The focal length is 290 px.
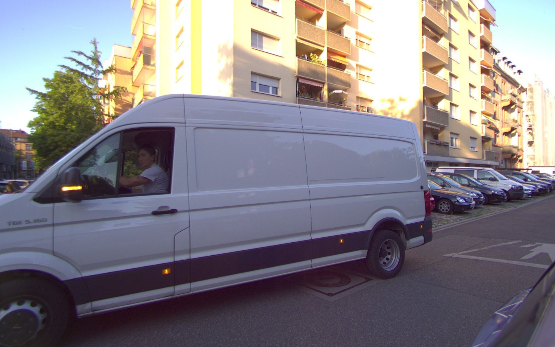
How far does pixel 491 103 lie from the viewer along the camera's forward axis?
3276cm

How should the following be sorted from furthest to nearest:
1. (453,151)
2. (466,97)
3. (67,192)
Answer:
(466,97), (453,151), (67,192)

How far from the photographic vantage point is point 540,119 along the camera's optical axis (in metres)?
44.2

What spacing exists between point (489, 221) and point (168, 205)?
1089 centimetres

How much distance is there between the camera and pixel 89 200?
8.90ft

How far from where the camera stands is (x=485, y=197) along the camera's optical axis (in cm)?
1383

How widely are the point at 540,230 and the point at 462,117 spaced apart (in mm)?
24253

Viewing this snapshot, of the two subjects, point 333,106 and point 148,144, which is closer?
point 148,144

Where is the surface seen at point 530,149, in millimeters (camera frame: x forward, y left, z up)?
(45305, -40572, 3056)

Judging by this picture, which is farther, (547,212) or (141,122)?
(547,212)

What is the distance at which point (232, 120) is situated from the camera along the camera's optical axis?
352cm

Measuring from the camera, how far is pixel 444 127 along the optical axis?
26081 millimetres

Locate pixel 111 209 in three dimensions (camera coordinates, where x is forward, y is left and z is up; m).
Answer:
(2.78, 1.57, -0.37)

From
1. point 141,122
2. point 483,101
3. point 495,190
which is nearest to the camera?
point 141,122

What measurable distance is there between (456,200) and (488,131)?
87.9 feet

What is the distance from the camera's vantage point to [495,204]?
1511 cm

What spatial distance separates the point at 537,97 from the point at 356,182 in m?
56.0

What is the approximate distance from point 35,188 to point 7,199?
21 cm

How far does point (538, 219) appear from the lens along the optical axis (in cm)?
964

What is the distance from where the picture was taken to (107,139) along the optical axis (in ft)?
9.71

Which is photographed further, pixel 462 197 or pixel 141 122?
pixel 462 197

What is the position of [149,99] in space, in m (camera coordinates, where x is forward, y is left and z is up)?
(3.11, 1.35, 0.74)

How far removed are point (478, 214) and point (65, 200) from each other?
1368cm
